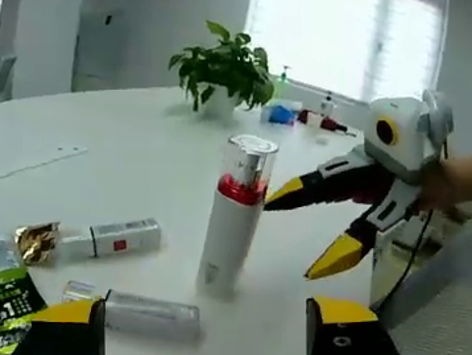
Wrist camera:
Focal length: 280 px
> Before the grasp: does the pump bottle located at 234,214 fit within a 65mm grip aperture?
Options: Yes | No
Yes
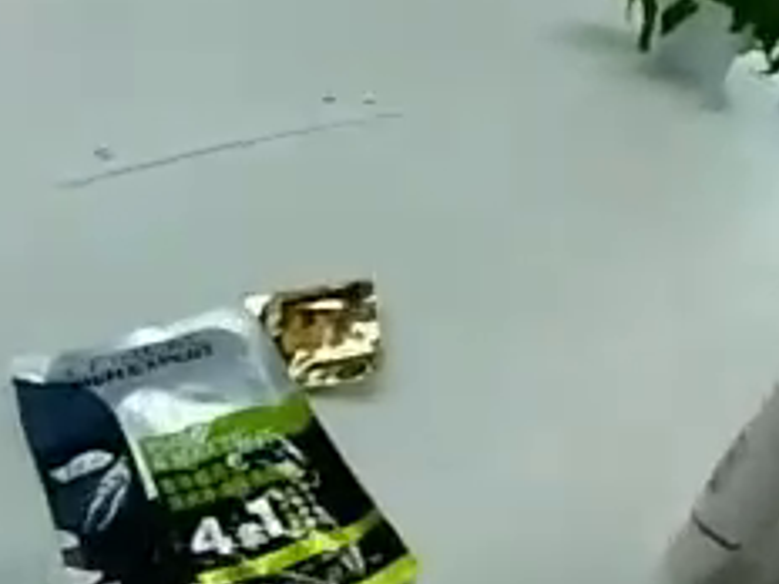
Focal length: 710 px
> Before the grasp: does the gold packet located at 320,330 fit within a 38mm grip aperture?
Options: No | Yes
No
